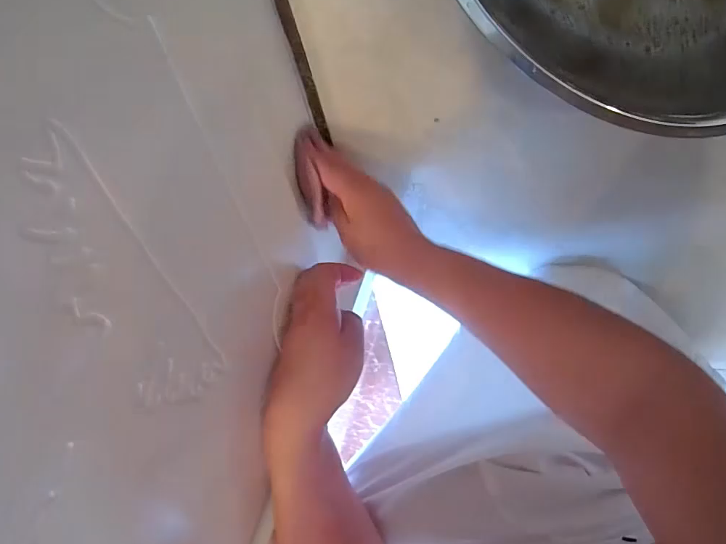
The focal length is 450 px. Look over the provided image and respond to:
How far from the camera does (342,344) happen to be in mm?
313

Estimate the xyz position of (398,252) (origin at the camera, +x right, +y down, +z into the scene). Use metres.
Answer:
(0.028, -0.016, 0.354)

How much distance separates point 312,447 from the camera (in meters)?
0.30

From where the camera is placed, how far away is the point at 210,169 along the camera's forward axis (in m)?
0.25

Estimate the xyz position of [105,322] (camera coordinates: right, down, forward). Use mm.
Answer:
(-120, 22, 183)

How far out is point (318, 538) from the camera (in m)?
0.30

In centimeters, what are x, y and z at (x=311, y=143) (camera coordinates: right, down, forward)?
(-4.5, -11.7, 39.2)

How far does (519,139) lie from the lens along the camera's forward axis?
37.5cm

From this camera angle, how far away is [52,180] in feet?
0.48

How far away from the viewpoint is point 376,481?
379 millimetres

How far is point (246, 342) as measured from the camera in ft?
0.99

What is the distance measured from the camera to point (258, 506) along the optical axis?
12.59 inches

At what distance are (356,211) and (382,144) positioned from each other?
0.09 meters
